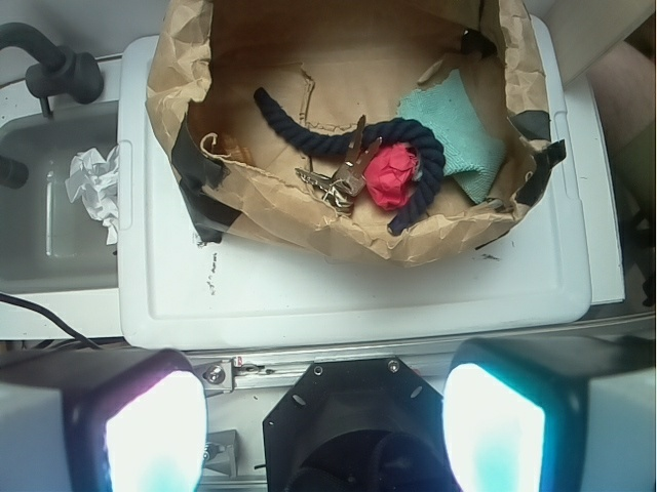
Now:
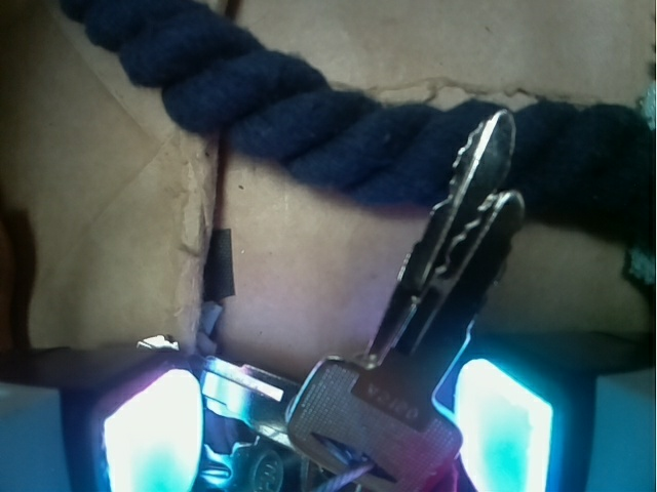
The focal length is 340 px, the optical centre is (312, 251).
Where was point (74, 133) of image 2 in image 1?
[269, 142]
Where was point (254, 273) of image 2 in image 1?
[315, 169]
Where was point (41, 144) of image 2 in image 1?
[258, 145]
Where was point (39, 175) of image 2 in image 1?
[258, 152]
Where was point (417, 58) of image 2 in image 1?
[343, 123]
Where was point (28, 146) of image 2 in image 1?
[253, 146]
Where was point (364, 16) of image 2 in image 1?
[332, 116]
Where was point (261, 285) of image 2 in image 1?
[317, 171]
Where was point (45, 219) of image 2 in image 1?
[261, 162]
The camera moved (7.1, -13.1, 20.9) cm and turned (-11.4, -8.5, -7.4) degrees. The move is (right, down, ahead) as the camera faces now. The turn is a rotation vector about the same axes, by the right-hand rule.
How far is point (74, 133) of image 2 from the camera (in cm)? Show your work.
Same point in image 1: (269, 142)
Lens distortion: too large to triangulate
Depth ≈ 6.7 cm
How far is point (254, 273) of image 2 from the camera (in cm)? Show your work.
Same point in image 1: (315, 169)
Lens distortion: small
Without the rotation = (315, 169) rotated by (11.4, 8.5, 7.4) degrees = (384, 96)
Parallax in y = 96 - 273 = -177 px
Pixels from centre = 96 - 251 = -155 px
Depth = (focal length * move down - pixels from centre * move ahead) / parallax = (340 * (-13.1) - (-155) * 20.9) / (-177) = (-4454 - (-3239.5)) / (-177) = -1214.5 / (-177) = 6.9 cm
